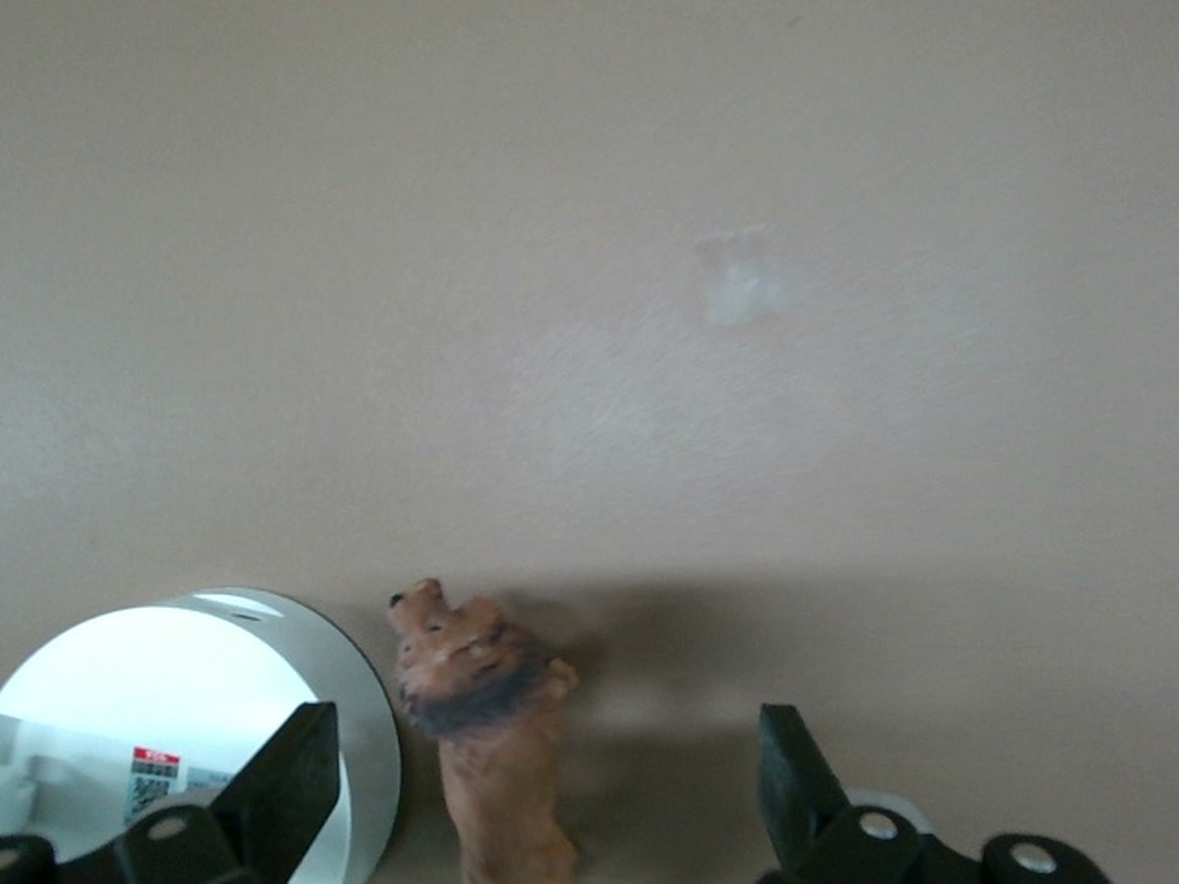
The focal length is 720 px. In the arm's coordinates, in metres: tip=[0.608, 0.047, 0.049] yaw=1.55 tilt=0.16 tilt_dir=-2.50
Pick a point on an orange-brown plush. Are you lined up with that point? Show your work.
Orange-brown plush: pixel (481, 686)
Spot straight below the gripper: (563, 692)
Offset right in the picture ≈ -0.016 m
Offset up in the picture ≈ 0.008 m
Picture right, in the arm's axes = (cos(yaw), sin(yaw)) = (cos(1.55), sin(1.55)) = (0.021, 1.000)
Picture up, in the arm's axes = (-sin(yaw), cos(yaw)) = (-1.000, 0.021)
Move = offset right · picture right + offset up · picture up = -0.016 · (0.021, 1.000) + 0.008 · (-1.000, 0.021) = (-0.008, -0.016) m
Goal = tip + move = (0.608, 0.047) + (-0.008, -0.016) = (0.600, 0.031) m
Distance to move = √((-0.008)² + (-0.016)²) = 0.018 m
Lined up (within 0.02 m)? 0.018 < 0.02, so yes
